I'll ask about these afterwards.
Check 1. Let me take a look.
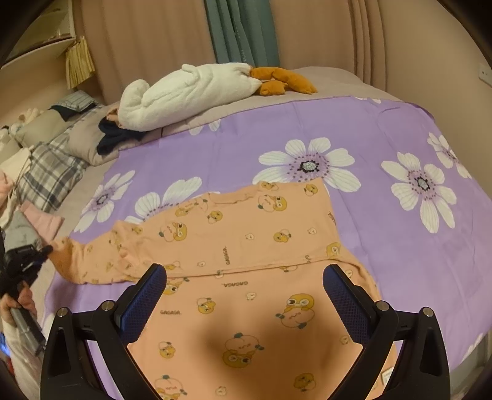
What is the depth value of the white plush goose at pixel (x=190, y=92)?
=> around 20.1 inches
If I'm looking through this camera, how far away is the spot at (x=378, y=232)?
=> around 9.8 inches
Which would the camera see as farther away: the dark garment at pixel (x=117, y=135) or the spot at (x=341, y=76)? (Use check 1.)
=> the spot at (x=341, y=76)
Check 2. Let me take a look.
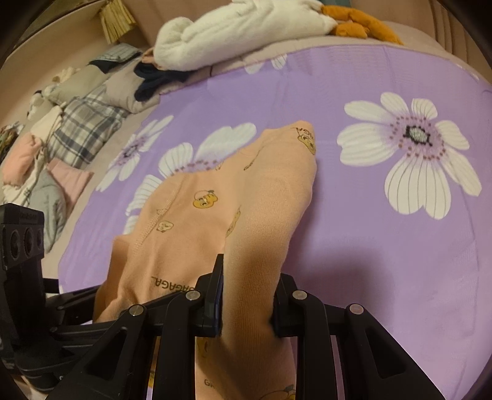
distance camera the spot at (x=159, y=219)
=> around 5.7 inches
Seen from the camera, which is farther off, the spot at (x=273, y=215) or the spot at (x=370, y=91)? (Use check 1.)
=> the spot at (x=370, y=91)
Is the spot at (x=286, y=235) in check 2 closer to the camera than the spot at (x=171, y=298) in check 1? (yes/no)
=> yes
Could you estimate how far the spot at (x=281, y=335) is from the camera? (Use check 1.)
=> around 7.1 inches
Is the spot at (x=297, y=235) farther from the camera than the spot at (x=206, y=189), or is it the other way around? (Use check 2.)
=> the spot at (x=206, y=189)
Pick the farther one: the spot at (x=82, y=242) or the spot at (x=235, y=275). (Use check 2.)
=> the spot at (x=82, y=242)
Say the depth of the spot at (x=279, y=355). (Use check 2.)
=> around 2.9 inches
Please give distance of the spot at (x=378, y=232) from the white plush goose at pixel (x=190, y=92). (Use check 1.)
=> around 24.7 inches
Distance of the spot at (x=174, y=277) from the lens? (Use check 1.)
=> around 10.0 inches
